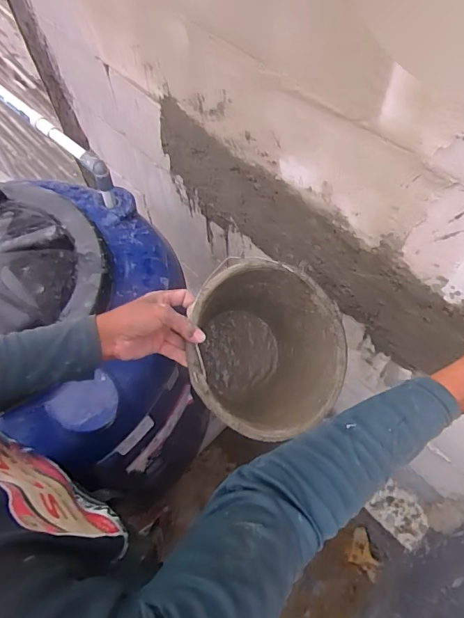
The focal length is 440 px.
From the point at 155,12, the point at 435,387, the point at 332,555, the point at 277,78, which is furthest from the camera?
the point at 332,555

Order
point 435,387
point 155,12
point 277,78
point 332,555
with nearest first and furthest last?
point 435,387
point 277,78
point 155,12
point 332,555

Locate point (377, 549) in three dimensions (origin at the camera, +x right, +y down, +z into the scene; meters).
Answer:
(0.443, 0.720, 1.317)

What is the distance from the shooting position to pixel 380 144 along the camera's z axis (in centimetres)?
50.2

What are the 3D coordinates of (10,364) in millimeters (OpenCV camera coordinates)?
(-239, 58, 504)

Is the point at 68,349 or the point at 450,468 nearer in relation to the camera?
the point at 68,349

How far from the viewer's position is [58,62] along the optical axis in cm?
105.5

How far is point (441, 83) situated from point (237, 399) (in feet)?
1.825

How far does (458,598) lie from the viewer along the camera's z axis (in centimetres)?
80.9

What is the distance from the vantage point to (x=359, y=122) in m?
0.503

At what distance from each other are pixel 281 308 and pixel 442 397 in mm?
354

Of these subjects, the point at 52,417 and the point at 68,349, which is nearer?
the point at 68,349

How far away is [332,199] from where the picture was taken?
0.630 meters

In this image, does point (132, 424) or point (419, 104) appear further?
point (132, 424)

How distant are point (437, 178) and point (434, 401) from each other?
0.250 metres

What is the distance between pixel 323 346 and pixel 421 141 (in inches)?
13.97

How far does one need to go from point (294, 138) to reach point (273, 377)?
0.400m

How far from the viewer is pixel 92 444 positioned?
2.450 feet

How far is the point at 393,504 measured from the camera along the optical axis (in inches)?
46.28

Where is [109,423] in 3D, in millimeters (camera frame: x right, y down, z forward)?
(-183, 172, 698)

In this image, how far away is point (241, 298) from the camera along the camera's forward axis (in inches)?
29.14

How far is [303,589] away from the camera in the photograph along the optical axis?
1275 mm

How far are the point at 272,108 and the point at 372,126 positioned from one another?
0.168 metres
